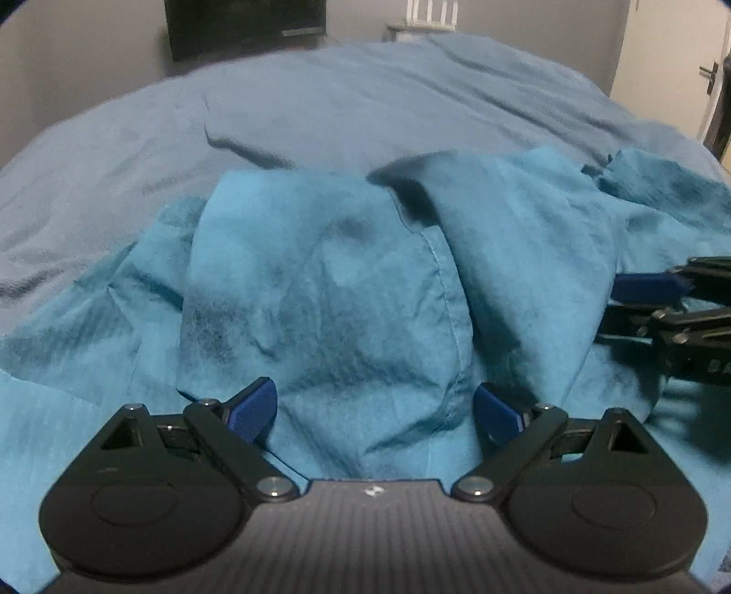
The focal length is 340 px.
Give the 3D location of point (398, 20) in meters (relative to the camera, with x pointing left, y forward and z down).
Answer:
(-0.152, 1.321, -1.564)

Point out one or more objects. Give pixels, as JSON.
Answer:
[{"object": "door", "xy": [717, 82]}, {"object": "large turquoise garment", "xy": [329, 283]}]

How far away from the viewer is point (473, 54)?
0.683 metres

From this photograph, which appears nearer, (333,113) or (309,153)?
(309,153)

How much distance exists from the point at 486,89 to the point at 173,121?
0.568m

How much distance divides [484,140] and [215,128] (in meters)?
0.356

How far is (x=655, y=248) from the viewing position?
21.1cm

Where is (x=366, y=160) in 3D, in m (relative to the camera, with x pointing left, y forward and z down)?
(0.004, 0.328, -0.156)

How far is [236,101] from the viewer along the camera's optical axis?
444mm

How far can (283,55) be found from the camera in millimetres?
673

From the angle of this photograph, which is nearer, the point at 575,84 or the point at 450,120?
the point at 450,120

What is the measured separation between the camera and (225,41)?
1.125 m

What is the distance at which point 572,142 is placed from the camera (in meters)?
0.391

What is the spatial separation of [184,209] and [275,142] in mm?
169

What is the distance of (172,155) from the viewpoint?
13.57 inches

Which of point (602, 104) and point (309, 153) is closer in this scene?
point (309, 153)

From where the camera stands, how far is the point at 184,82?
586 millimetres

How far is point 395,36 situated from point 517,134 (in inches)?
58.45
